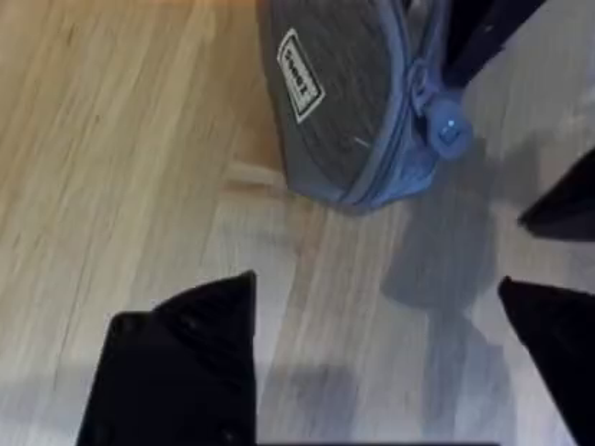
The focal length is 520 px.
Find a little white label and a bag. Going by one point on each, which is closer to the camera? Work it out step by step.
Little white label: at (303, 88), depth ≈ 24.1 cm
Bag: at (368, 84), depth ≈ 21.2 cm
Compare the depths: 21.2 < 24.1
Closer: bag
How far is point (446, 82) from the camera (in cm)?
21.3
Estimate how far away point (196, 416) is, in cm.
13.0
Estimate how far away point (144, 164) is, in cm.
26.6
